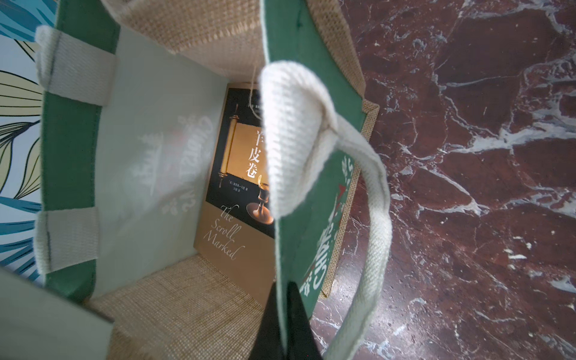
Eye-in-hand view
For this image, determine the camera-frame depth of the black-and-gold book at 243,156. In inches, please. ~9.2 inches
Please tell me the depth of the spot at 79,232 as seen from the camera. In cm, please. ~16.1 centimetres
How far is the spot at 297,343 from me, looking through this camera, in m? ~0.062 metres
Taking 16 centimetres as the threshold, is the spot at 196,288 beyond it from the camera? Yes
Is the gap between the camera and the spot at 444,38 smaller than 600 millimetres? Yes
